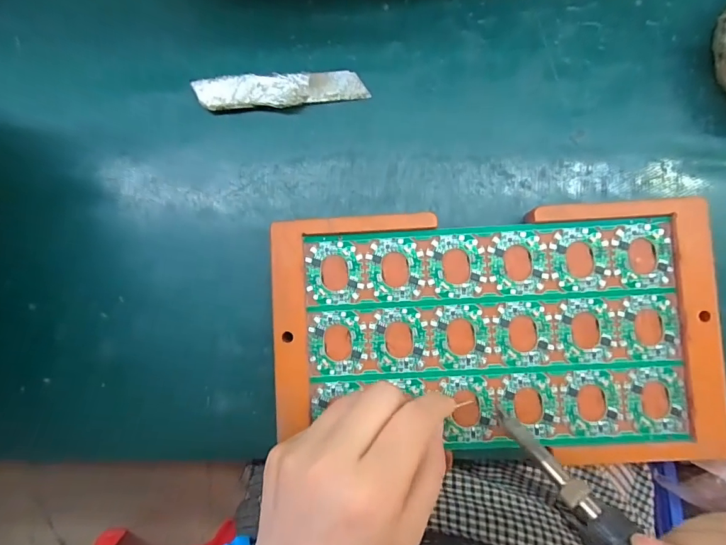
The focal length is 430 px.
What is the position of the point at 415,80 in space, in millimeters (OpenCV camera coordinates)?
(32, -115, 259)

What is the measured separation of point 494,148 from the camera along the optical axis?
255 millimetres

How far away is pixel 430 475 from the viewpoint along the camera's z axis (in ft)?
0.63

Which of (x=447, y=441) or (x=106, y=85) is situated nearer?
(x=447, y=441)

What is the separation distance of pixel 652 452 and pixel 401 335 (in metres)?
0.15

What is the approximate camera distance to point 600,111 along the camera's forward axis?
254 millimetres

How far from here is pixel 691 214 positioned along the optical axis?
23.3 centimetres

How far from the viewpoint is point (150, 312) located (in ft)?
0.83

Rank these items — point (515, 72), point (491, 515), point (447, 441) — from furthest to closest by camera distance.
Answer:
point (491, 515) > point (515, 72) > point (447, 441)

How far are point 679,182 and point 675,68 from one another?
6.7 centimetres

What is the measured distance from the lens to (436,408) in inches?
7.64

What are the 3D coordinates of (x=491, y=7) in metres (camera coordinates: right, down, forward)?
(0.077, -0.160, 0.262)

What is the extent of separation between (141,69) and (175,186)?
8.0 cm

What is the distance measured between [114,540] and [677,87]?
3.740ft

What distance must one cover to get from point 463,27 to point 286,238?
167mm

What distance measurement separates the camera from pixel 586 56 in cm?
25.6

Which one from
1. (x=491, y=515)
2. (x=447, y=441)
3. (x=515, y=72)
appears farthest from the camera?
(x=491, y=515)

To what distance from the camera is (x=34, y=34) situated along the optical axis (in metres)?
0.28

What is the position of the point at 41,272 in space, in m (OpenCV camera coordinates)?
(-0.195, 0.000, 0.259)

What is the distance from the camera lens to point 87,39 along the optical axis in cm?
27.7

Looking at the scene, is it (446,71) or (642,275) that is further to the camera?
(446,71)

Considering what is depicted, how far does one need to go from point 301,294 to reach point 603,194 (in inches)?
7.30
